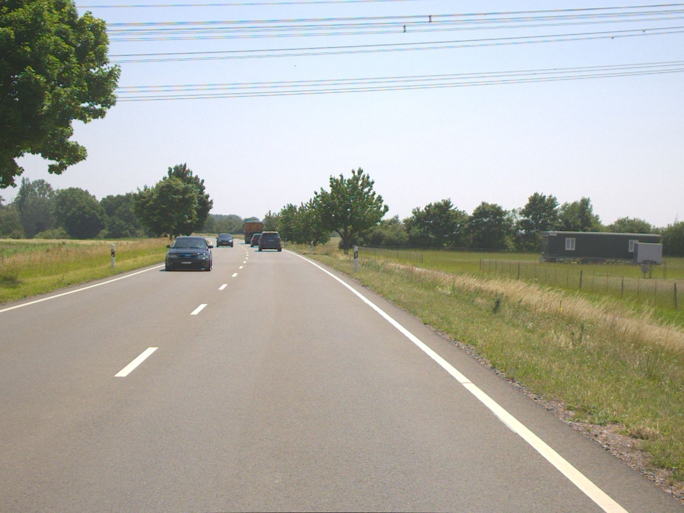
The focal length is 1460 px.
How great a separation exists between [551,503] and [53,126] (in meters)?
30.7

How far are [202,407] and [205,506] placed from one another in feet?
14.7

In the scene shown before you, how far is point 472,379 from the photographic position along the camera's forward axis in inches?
604

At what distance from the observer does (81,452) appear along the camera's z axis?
392 inches

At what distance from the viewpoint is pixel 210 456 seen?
9.92 m

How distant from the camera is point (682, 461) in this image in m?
10.1

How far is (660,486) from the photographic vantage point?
9008 millimetres

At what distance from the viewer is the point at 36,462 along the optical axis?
965cm

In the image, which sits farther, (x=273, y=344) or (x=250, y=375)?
(x=273, y=344)

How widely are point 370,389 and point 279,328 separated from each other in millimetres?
8757

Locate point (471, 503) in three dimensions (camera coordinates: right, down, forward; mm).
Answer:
(730, 1385, 8289)

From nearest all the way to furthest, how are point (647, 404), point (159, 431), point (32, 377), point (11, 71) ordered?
point (159, 431), point (647, 404), point (32, 377), point (11, 71)

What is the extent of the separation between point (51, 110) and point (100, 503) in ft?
99.1

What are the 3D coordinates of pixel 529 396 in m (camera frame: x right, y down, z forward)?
(1.77, 1.31, 13.86)

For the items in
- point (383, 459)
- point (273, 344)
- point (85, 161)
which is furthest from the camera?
point (85, 161)

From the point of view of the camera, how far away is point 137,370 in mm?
15850

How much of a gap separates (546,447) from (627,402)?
3080 mm

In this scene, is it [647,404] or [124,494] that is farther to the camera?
[647,404]

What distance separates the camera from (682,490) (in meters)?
8.90

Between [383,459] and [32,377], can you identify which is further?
[32,377]

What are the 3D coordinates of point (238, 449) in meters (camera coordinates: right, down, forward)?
(-0.72, 1.33, 10.18)

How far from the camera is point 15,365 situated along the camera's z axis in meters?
16.2

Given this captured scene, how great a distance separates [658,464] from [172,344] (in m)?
10.4
